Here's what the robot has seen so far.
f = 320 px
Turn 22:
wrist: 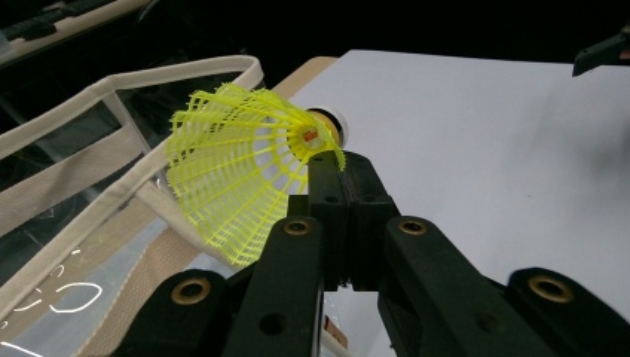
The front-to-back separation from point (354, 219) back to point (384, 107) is 40.4 centimeters.
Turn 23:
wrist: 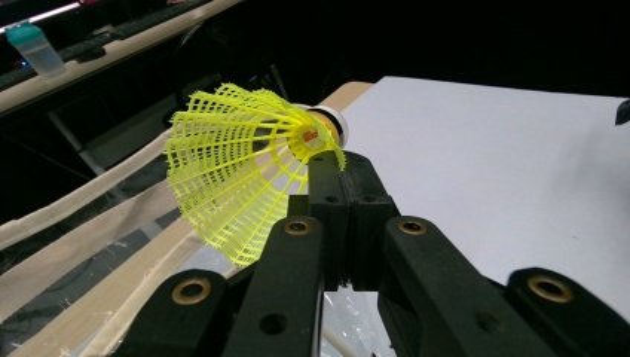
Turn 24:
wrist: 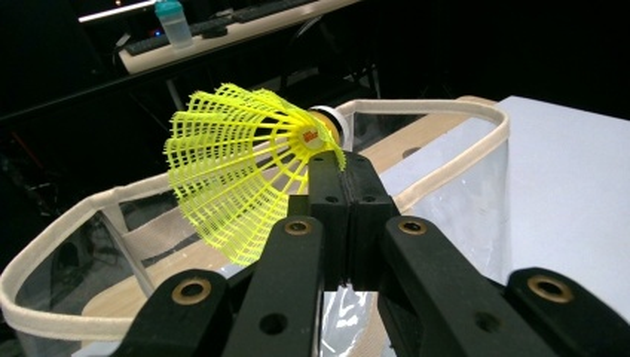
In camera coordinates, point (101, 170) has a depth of 142.6 centimeters.
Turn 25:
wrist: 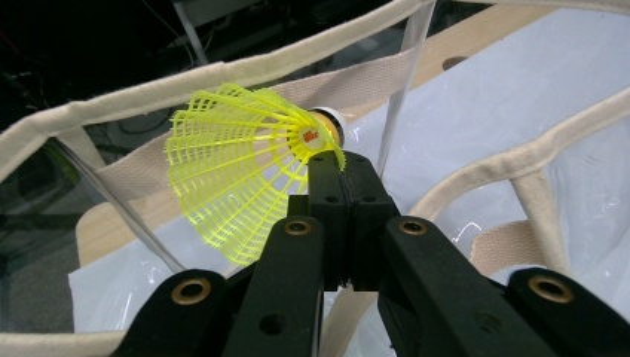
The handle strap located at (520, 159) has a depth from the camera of 11.2 centimeters.
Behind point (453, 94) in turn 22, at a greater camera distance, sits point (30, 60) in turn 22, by 32.3 centimeters.
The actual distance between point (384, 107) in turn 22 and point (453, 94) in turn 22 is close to 10.4 centimeters.
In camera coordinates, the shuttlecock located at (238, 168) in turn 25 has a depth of 15.6 centimeters.
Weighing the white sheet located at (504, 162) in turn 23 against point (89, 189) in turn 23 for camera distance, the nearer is point (89, 189) in turn 23.
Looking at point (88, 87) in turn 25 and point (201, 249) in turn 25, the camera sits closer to point (201, 249) in turn 25.
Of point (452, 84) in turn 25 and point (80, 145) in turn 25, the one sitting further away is point (452, 84) in turn 25.
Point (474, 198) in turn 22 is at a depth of 33.3 centimeters.
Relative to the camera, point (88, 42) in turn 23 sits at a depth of 120.7 centimeters.
